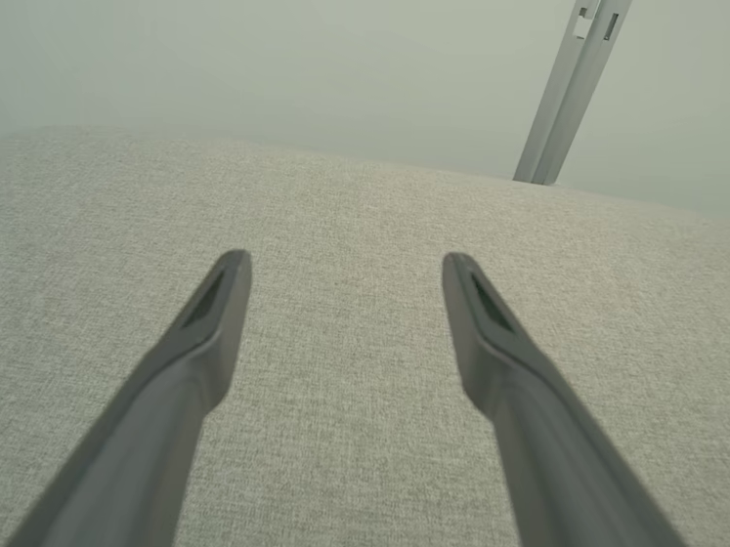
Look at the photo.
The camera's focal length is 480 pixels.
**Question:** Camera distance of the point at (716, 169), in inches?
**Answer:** 30.2 inches

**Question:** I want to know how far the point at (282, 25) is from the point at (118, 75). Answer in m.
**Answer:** 0.274 meters

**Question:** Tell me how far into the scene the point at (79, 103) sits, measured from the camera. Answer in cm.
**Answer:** 71.4 centimeters

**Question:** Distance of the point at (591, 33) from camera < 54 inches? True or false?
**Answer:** true

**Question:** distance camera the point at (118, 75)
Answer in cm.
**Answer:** 68.8 centimeters

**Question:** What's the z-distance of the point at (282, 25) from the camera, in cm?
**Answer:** 64.3 centimeters

